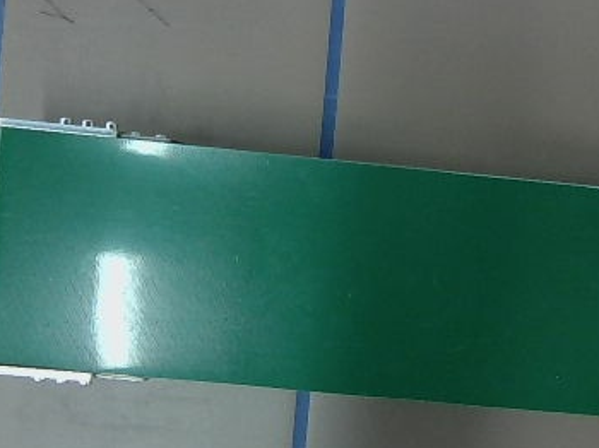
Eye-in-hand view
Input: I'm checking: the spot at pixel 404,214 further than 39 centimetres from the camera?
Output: Yes
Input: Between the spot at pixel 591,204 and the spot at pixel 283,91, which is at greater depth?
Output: The spot at pixel 283,91
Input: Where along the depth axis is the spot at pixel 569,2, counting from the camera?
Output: 56.7 centimetres
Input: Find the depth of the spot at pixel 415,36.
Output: 57.2 centimetres
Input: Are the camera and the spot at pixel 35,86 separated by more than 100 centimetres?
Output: No
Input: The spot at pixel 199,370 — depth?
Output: 51.0 centimetres
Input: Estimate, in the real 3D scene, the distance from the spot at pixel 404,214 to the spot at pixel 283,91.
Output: 14.1 centimetres
